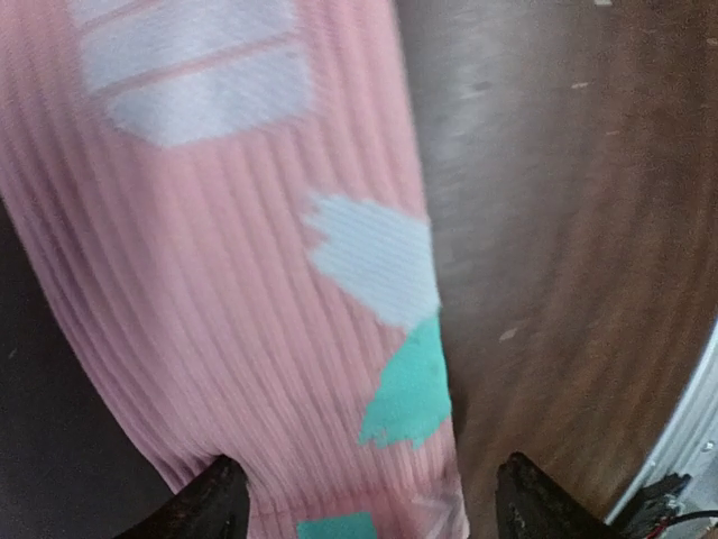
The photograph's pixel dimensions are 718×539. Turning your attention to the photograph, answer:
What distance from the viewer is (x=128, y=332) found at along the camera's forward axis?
0.239ft

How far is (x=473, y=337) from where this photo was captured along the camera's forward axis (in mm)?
96

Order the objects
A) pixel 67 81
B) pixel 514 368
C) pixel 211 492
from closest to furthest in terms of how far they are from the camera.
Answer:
pixel 67 81
pixel 211 492
pixel 514 368

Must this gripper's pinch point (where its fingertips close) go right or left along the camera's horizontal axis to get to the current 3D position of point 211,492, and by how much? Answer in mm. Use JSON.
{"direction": "left", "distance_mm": 37}

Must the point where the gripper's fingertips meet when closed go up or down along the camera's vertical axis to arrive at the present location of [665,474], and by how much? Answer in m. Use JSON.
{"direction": "down", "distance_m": 0.079}

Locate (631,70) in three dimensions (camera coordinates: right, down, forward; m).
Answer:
(0.075, -0.060, 0.078)

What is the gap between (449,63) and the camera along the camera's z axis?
0.07m

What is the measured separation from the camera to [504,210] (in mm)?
85

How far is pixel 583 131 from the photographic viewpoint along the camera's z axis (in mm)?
82

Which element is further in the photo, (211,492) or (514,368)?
(514,368)

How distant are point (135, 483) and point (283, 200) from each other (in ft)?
0.32

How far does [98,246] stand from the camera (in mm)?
65

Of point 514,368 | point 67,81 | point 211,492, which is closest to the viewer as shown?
point 67,81

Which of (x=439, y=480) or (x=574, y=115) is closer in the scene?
(x=574, y=115)

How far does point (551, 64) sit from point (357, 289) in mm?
72

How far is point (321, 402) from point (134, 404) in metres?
0.05

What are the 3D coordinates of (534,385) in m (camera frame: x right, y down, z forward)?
(0.052, 0.033, 0.109)

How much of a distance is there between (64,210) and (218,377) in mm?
51

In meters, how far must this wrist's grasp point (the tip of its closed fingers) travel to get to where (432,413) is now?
0.02

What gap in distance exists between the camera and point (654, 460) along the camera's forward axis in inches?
6.49

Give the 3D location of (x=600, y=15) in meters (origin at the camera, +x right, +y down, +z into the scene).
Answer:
(0.063, -0.072, 0.071)

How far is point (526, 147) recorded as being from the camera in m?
0.08

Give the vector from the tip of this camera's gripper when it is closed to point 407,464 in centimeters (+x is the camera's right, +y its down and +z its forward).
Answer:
(1.1, 0.3, 1.3)

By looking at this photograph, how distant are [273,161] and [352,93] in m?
0.02

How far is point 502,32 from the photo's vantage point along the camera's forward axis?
0.07 metres
